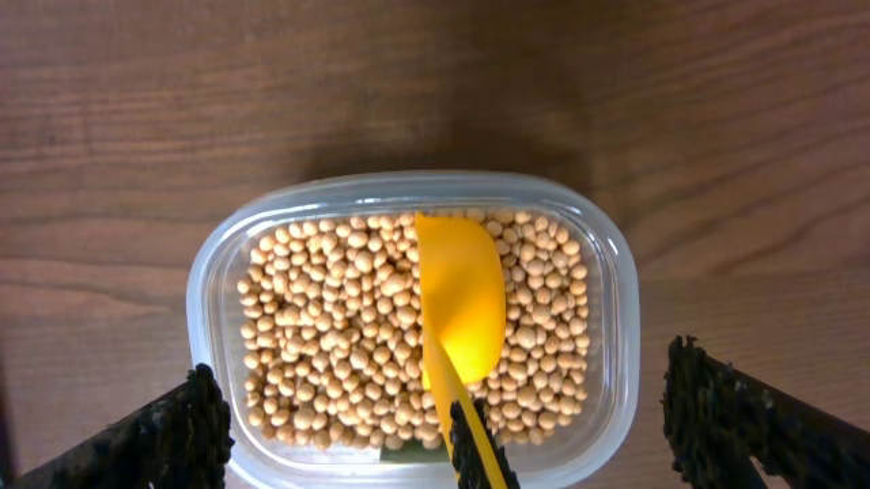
(1) Tell me the gap between the fingertips and the bowl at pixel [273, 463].
a: 0.110 m
b: 0.216 m
Solution: a: 0.110 m
(2) The gripper tips — how far from the yellow scoop at pixel [460, 264]?
a: 0.029 m
b: 0.279 m
c: 0.062 m
d: 0.132 m
Solution: c: 0.062 m
